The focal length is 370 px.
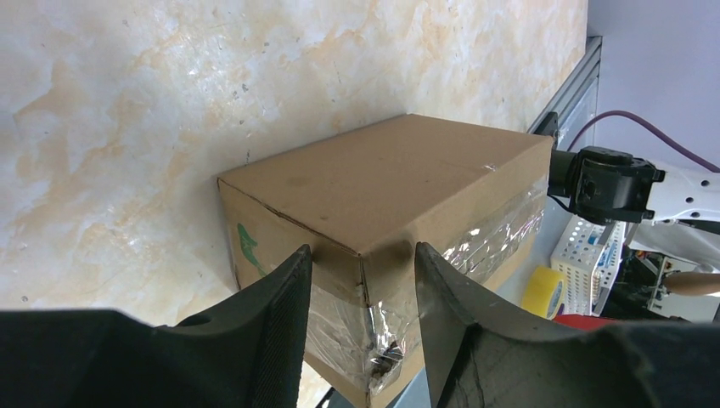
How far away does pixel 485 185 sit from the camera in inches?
7.40

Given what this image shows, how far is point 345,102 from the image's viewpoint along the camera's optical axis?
0.264m

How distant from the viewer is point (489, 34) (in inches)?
14.98

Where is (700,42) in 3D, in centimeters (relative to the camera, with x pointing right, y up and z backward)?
(51.6, 24.9, -56.0)

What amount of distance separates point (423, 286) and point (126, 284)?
0.158m

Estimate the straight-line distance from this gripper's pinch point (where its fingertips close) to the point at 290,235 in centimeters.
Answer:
3.5

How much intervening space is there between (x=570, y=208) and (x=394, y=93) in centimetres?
32.6

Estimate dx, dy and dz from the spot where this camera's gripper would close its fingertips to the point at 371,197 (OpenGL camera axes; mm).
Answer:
(2, 22, -20)

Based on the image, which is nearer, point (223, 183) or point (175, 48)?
point (175, 48)

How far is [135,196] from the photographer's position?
0.596 feet

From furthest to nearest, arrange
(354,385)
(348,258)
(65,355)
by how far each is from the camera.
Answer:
(354,385), (348,258), (65,355)

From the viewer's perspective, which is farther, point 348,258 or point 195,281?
point 195,281

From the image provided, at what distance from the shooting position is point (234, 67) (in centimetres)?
20.1

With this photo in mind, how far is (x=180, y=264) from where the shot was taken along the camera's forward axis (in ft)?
0.680

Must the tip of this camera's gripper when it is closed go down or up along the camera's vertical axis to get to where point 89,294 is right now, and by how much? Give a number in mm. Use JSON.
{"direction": "down", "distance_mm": 25}

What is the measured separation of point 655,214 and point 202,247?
47.6 centimetres

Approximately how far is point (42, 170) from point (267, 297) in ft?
0.445

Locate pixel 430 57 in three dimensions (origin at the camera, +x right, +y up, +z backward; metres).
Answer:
(0.057, 0.128, -0.321)

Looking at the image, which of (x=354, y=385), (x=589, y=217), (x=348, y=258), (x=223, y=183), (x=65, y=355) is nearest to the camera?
(x=65, y=355)

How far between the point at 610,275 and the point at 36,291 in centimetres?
110.1

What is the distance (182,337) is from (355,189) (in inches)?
5.40

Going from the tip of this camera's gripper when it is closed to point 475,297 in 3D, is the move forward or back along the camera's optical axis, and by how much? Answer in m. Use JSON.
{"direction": "back", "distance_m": 0.059}

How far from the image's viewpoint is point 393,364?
16.2 centimetres

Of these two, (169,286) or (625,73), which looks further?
(625,73)

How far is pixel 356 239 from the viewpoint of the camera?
5.46 inches

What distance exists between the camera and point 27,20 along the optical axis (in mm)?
139

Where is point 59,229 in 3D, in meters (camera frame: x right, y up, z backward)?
(-0.138, -0.012, -0.163)
